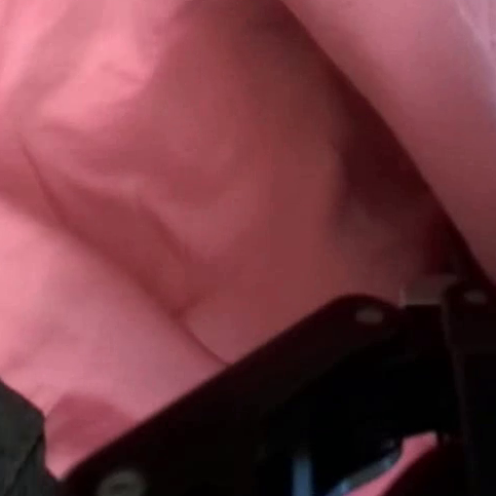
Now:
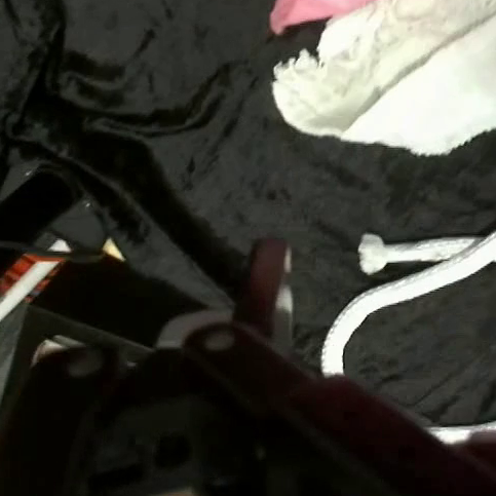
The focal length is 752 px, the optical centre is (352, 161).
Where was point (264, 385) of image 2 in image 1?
on the gripper
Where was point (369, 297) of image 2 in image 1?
out of view
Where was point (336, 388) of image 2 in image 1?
on the gripper
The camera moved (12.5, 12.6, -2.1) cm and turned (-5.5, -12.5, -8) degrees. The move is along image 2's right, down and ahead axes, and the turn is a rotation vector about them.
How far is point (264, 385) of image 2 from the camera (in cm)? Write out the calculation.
Same point in image 1: it moves with the camera, so can't triangulate
Estimated depth ≈ 10.1 cm
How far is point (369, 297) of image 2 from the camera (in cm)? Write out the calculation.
Same point in image 1: out of view, so can't triangulate
Estimated depth ≈ 47.6 cm
